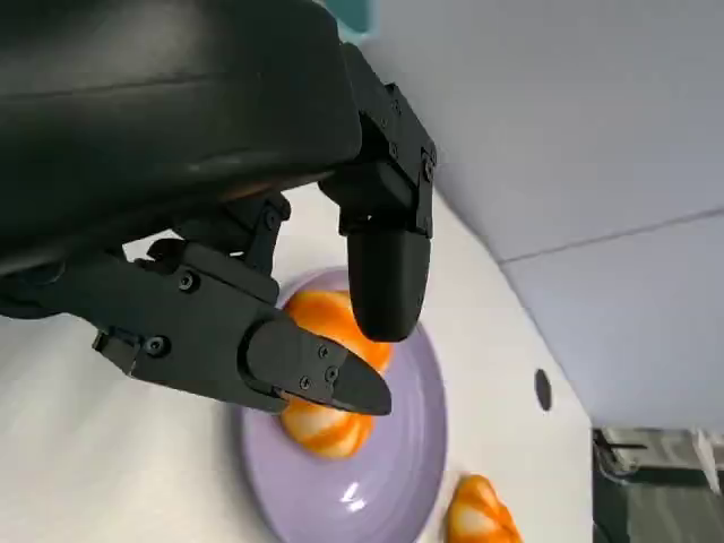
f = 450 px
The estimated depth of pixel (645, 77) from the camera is 15.7 inches.
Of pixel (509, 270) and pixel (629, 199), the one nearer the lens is pixel (629, 199).
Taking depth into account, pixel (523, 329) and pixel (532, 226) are 6.1 inches apart.
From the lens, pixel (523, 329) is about 24.3 inches away.
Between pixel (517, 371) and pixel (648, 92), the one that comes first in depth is pixel (648, 92).
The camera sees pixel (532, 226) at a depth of 21.4 inches.
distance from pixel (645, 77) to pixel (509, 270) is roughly 10.9 inches
